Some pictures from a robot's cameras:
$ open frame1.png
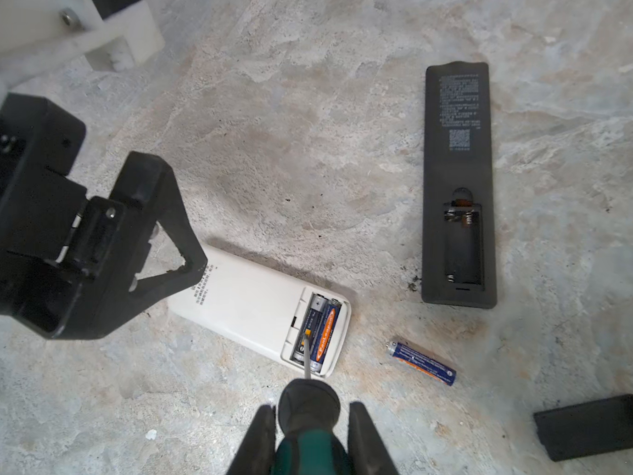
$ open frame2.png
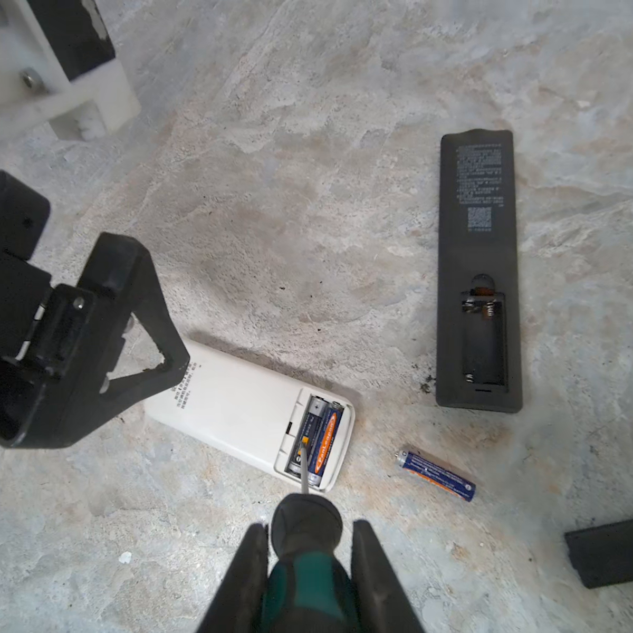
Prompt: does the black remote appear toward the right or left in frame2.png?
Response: Right

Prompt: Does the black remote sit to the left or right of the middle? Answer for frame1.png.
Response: Right

